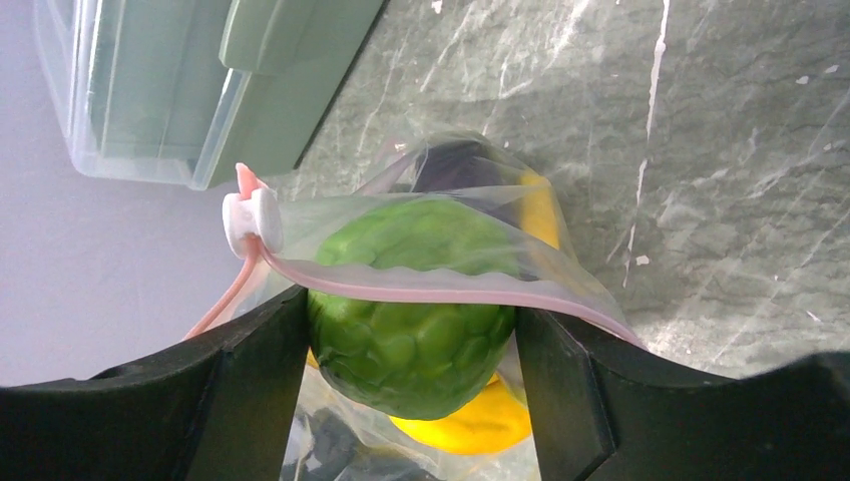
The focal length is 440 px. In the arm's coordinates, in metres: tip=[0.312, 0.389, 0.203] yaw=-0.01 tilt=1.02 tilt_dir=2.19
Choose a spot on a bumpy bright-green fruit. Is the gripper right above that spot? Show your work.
Bumpy bright-green fruit: at (415, 351)
Where the gripper would land: (415, 293)
Gap right in the image ≈ 0.021 m
Gap up in the image ≈ -0.010 m
Image right, in the arm's axes = (cos(yaw), sin(yaw)) = (cos(-0.01), sin(-0.01)) = (1.000, -0.010)
Image up, in the arm's axes = (-sin(yaw), cos(yaw)) = (0.010, 1.000)
Move = gap right × image right + gap up × image up = 0.021 × (1.000, -0.010) + (-0.010) × (0.010, 1.000) = (0.021, -0.010) m
Goal = tip + move = (0.312, 0.389) + (0.021, -0.010) = (0.333, 0.379) m
Distance to move = √(0.021² + (-0.010)²) = 0.023 m
Lined up (within 0.02 m)? 0.023 ≥ 0.02, so no
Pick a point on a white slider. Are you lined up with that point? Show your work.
White slider: at (251, 221)
Where the gripper would land: (415, 293)
Gap right in the image ≈ -0.007 m
Gap up in the image ≈ 0.027 m
Image right, in the arm's axes = (cos(yaw), sin(yaw)) = (cos(-0.01), sin(-0.01)) = (1.000, -0.010)
Image up, in the arm's axes = (-sin(yaw), cos(yaw)) = (0.010, 1.000)
Move = gap right × image right + gap up × image up = -0.007 × (1.000, -0.010) + 0.027 × (0.010, 1.000) = (-0.007, 0.027) m
Goal = tip + move = (0.312, 0.389) + (-0.007, 0.027) = (0.305, 0.416) m
Distance to move = √((-0.007)² + 0.027²) = 0.028 m
Lined up (within 0.02 m)? 0.028 ≥ 0.02, so no
